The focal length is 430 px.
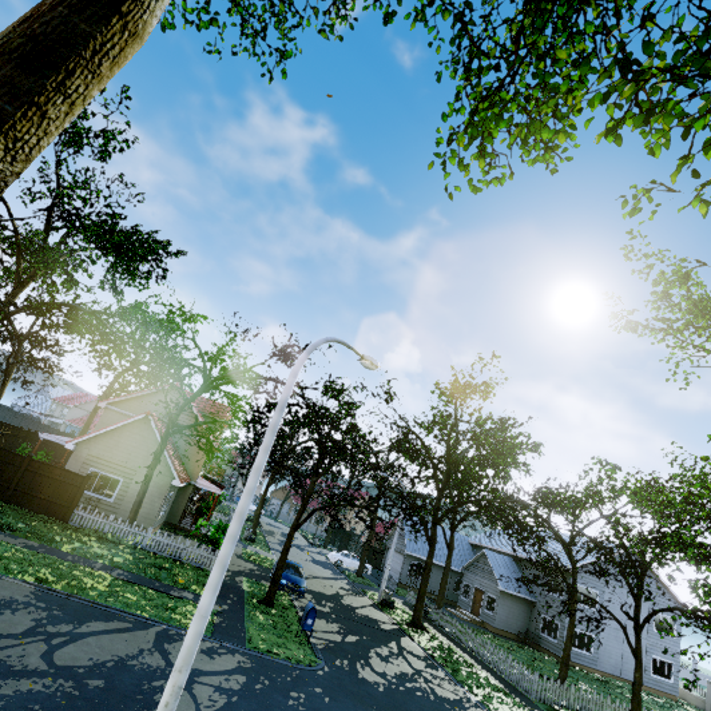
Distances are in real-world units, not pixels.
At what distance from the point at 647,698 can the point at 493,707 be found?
70.5 ft

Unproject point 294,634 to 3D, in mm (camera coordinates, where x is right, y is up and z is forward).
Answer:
(-2565, -11468, 17565)

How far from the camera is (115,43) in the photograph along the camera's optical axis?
460cm

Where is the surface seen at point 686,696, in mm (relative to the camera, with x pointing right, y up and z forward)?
(25068, -26068, 34245)

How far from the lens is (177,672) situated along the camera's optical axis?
6.70 meters

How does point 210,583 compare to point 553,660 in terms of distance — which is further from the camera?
point 553,660

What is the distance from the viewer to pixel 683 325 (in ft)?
50.8

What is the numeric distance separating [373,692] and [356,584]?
74.3 ft

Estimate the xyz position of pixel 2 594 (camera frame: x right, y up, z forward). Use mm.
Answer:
(-10068, -6784, 11675)

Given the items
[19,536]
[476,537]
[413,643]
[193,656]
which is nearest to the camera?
[193,656]

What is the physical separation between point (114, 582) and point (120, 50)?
17365mm

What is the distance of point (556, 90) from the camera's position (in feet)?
36.0

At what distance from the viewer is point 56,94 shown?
419 centimetres

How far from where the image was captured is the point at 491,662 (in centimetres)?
2382

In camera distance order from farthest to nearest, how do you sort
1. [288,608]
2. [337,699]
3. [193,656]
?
[288,608], [337,699], [193,656]

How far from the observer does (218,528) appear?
23.8 meters

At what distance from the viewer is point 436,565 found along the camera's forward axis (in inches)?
1692

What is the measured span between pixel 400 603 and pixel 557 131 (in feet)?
115

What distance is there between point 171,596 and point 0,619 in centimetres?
665

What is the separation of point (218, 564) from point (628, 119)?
873 cm

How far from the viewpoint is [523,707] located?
18931 millimetres

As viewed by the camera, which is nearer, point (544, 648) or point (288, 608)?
point (288, 608)

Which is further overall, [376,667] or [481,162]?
[376,667]
